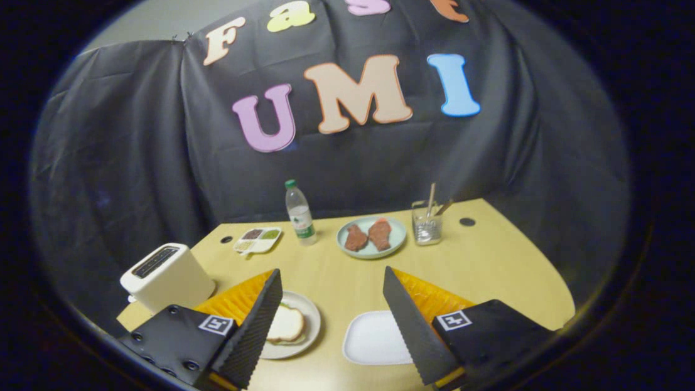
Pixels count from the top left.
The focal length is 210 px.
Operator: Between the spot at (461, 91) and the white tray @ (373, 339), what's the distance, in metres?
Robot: It comes to 0.839 meters.
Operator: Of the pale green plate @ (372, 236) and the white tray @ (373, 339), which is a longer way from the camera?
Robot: That's the pale green plate.
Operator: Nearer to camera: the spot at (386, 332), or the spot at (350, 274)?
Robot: The spot at (386, 332) is nearer the lens.
